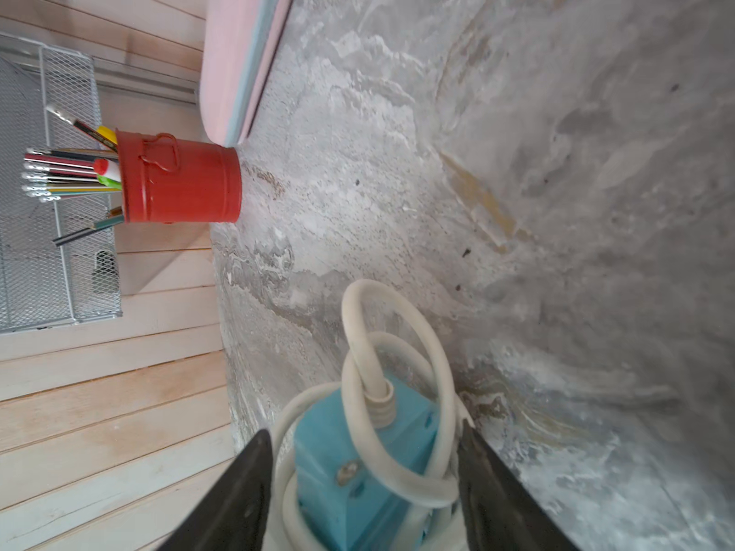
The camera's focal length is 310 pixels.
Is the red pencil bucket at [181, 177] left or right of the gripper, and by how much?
Left: 0.205 metres
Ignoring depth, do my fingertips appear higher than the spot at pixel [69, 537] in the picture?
Yes
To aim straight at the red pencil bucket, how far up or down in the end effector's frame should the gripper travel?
Up: 0.024 metres
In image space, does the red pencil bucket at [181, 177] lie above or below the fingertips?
Above
